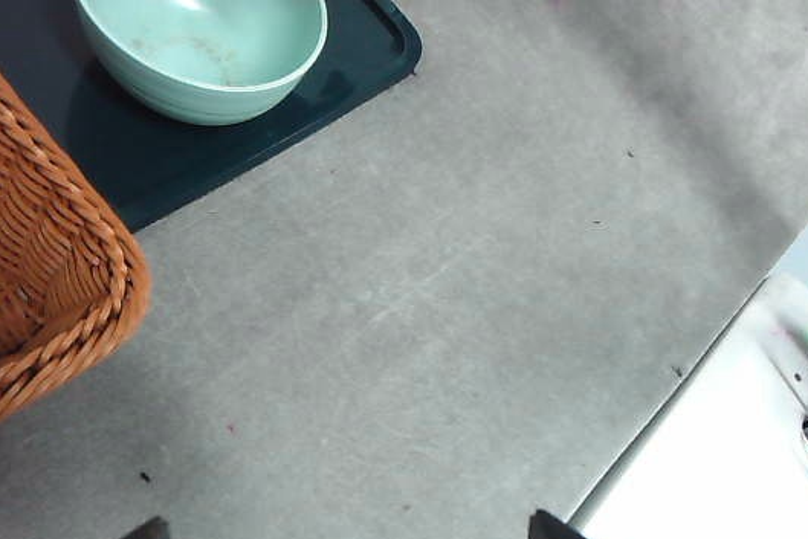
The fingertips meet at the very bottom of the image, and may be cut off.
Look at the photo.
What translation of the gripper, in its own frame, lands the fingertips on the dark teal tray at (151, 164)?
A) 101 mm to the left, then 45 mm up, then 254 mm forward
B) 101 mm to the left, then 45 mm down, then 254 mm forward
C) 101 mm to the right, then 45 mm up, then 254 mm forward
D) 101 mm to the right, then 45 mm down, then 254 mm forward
A) 101 mm to the left, then 45 mm up, then 254 mm forward
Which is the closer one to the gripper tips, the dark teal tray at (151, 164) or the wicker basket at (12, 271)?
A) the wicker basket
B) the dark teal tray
A) the wicker basket
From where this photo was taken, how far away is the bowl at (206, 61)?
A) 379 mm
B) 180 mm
A) 379 mm
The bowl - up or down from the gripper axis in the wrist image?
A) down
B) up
B) up
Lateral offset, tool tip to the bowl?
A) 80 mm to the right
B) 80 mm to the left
B) 80 mm to the left
